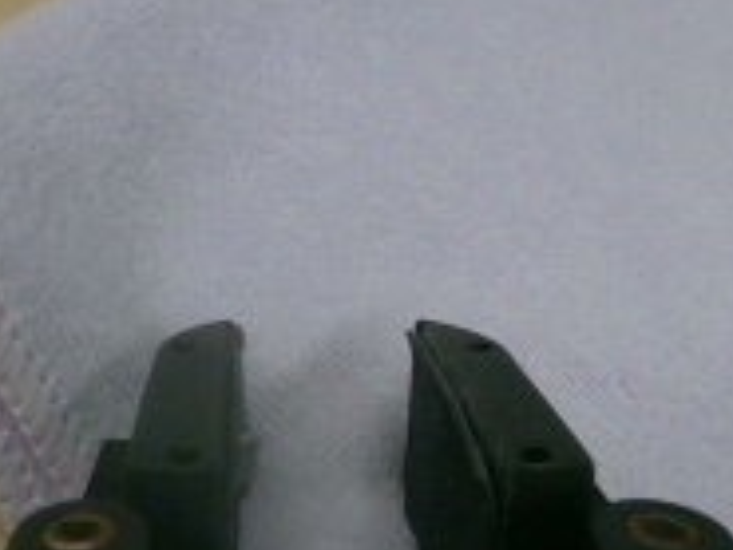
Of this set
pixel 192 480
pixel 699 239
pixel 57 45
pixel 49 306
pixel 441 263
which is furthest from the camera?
pixel 699 239

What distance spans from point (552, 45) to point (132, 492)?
0.464 ft

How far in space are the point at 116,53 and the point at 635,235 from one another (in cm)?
9.5

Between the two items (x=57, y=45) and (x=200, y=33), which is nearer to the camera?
(x=57, y=45)

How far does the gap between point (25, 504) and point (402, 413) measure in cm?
4.7

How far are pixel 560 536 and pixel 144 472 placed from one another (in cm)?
3.6

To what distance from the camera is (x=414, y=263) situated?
130 millimetres

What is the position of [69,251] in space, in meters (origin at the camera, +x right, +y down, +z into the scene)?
(-0.034, -0.003, 0.095)

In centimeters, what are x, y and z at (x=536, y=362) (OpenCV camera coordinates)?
(2.4, 1.3, 12.8)

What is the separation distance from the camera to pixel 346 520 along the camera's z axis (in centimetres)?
9.6

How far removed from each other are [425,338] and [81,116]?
5.2 centimetres

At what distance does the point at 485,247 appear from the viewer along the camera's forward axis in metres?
0.140

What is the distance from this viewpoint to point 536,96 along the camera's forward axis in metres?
0.174

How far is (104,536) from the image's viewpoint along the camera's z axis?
6.5 centimetres

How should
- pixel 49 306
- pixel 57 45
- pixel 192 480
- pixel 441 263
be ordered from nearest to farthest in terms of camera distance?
1. pixel 192 480
2. pixel 49 306
3. pixel 57 45
4. pixel 441 263

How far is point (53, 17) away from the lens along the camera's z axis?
116 mm

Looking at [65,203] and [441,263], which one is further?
[441,263]

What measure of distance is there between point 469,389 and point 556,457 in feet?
0.044

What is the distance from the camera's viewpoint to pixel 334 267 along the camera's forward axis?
12.2 cm

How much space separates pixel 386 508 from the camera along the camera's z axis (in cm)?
9.8

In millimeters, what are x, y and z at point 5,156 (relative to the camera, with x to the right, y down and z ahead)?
(-42, -14, 96)

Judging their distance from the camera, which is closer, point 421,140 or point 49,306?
point 49,306

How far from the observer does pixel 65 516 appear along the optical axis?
66 millimetres
